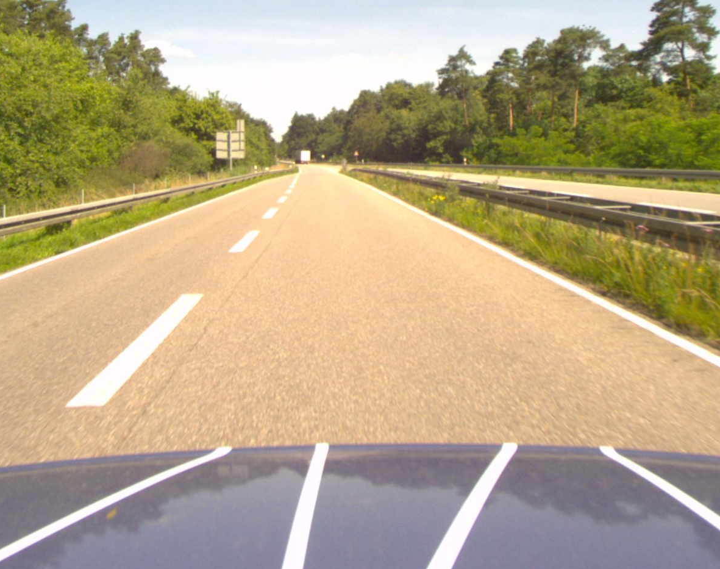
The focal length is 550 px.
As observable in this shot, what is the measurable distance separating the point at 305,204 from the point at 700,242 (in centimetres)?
1550

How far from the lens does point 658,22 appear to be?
47.5 m

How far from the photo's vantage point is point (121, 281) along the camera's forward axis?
8159mm

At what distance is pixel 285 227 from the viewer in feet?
45.3

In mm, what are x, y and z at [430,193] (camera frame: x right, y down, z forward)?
(2504, -3326, 20073)

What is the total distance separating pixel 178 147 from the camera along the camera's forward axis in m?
39.8

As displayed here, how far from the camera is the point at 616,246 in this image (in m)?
6.96

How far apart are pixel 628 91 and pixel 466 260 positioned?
72275mm

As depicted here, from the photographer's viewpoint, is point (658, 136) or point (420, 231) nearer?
point (420, 231)

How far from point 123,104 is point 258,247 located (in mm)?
30925

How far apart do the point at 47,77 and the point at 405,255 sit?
2936 cm

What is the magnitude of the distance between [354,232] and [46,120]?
19.8m

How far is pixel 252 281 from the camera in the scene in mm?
7909

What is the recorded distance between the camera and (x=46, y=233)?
11.4 metres

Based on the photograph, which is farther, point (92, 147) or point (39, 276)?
point (92, 147)

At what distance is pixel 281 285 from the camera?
771 cm

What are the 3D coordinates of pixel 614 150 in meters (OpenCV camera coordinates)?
(14.46, -7.70, 31.87)

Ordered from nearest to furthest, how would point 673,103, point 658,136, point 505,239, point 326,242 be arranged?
point 505,239
point 326,242
point 658,136
point 673,103

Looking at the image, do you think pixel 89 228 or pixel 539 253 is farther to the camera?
pixel 89 228

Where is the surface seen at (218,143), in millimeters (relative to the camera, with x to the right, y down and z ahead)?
(-11723, -11518, 43744)

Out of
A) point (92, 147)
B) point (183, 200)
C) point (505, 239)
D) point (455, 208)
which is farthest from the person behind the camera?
point (92, 147)

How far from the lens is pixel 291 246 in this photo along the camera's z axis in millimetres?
10932

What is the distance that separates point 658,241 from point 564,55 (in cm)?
6840
